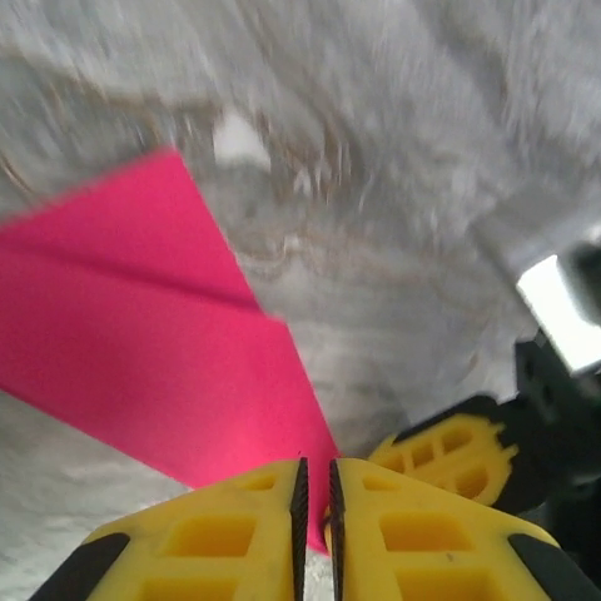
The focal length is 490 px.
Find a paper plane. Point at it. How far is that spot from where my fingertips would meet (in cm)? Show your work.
Where the fingertips would meet: pixel (318, 486), depth ~ 9.3 cm
Paper plane: pixel (130, 338), depth ~ 12.3 cm
Ahead = object depth - fingertip depth = 12.3 - 9.3 = 3.0 cm
Right of the fingertips ~ -4.7 cm
Down from the fingertips ~ -2.6 cm
Straight-line distance = sqrt(ahead**2 + right**2 + down**2) = sqrt(3.0**2 + (-4.7)**2 + (-2.6)**2) = 6.2 cm
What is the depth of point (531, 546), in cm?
6.0
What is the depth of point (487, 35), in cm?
27.6
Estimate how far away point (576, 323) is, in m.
0.119
